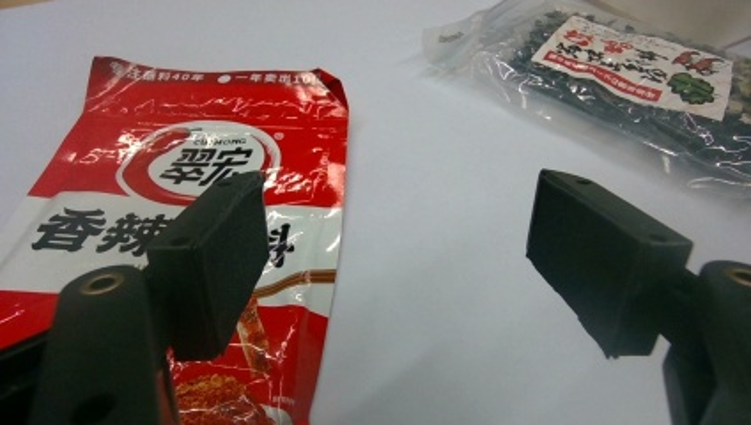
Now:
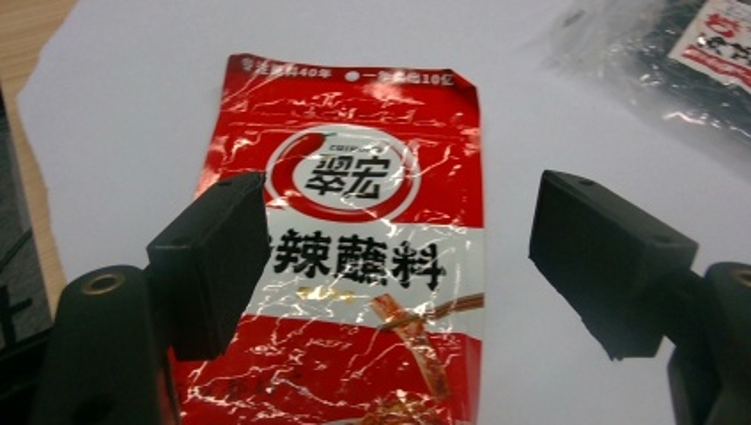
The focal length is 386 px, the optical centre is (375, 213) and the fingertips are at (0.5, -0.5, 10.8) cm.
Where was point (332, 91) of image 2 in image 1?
[202, 92]
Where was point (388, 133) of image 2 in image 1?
[254, 127]
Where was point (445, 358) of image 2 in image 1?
[273, 331]
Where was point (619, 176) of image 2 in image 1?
[491, 161]
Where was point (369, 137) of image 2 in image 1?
[234, 131]
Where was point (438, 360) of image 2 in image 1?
[263, 332]
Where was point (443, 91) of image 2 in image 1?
[313, 89]
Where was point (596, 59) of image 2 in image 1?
[468, 65]
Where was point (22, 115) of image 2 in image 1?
out of view
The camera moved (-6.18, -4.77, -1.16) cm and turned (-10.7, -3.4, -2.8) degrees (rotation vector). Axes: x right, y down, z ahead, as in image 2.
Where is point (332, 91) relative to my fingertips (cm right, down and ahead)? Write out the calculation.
In image 1: (202, 92)
Lens distortion: small
Without the rotation = (202, 92) rotated by (10.7, 3.4, 2.8) degrees = (224, 3)
Parallax in x = 224 − 332 = -108 px
Pixels from centre = 224 − 375 = -151 px
Depth = (focal length × move right − pixels from centre × move ahead) / parallax = (386 × (-6.18) − (-151) × (-1.16)) / (-108) = (-2385.48 − 175.16) / (-108) = -2560.64 / (-108) = 23.7 cm
Right of the camera = (x − centre x) × depth / focal length = (332 − 375) × 23.7 / 386 = -2.6 cm
Down from the camera = (y − centre y) × depth / focal length = (91 − 213) × 23.7 / 386 = -7.5 cm
From the fingertips = (right, down, depth) − fingertips = (-2.6, -7.5, 23.7) − (0.5, -0.5, 10.8) = (-3.1, -7.0, 12.9) cm
Between the fingers? no
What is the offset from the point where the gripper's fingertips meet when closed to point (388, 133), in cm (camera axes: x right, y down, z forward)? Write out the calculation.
In image 1: (254, 127)
Lens distortion: small
Without the rotation = (254, 127) rotated by (10.7, 3.4, 2.8) degrees = (278, 44)
Parallax in x = 278 − 388 = -110 px
Pixels from centre = 278 − 375 = -97 px
Depth = (focal length × move right − pixels from centre × move ahead) / parallax = (386 × (-6.18) − (-97) × (-1.16)) / (-110) = (-2385.48 − 112.52) / (-110) = -2498 / (-110) = 22.7 cm
Right of the camera = (x − centre x) × depth / focal length = (388 − 375) × 22.7 / 386 = 0.8 cm
Down from the camera = (y − centre y) × depth / focal length = (133 − 213) × 22.7 / 386 = -4.7 cm
From the fingertips = (right, down, depth) − fingertips = (0.8, -4.7, 22.7) − (0.5, -0.5, 10.8) = (0.3, -4.2, 11.9) cm
Between the fingers? no
